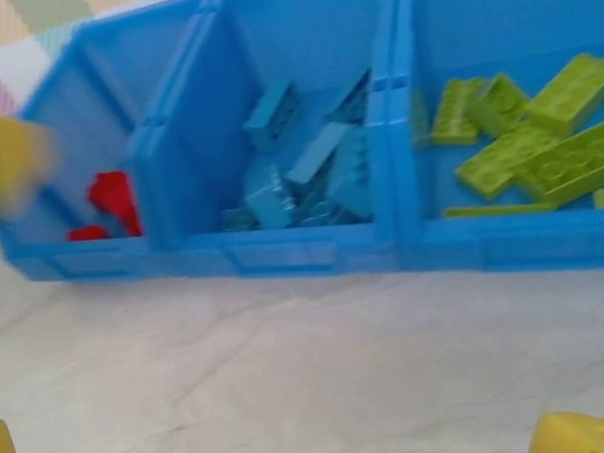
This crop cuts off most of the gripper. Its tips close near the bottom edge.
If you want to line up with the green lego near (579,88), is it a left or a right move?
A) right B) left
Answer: A) right
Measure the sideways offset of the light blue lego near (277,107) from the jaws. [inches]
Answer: Right 0.4 inches
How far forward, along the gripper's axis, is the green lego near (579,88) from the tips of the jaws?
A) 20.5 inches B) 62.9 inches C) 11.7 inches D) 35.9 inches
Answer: C) 11.7 inches
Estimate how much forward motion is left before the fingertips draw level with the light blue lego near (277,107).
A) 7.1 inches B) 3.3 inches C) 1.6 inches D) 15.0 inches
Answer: D) 15.0 inches
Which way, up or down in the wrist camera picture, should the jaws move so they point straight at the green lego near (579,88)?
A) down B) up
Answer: B) up
